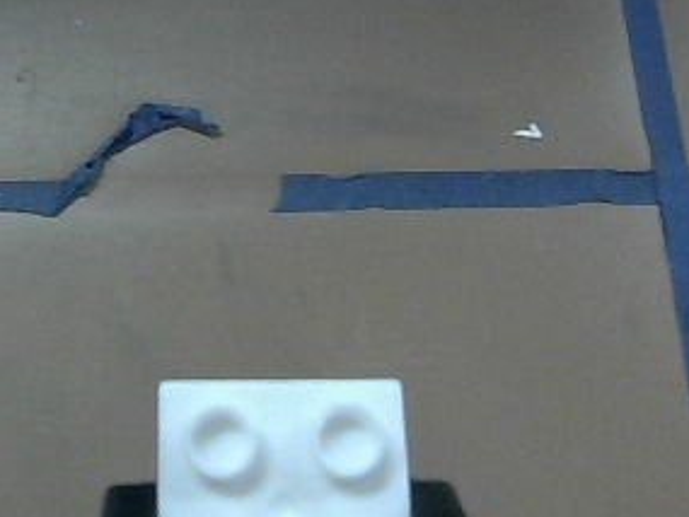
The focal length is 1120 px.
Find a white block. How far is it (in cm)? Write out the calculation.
Pixel: (284, 474)
Edges: (160, 512), (409, 512)
Size in pixels = 409 − 160 = 249 px
Real size ≈ 3.1 cm
Depth = focal length × real size / size in pixels = 1120 × 3.1 / 249 = 13.9 cm
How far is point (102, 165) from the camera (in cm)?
29.6
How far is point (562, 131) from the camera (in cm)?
30.2
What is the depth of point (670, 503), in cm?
27.3
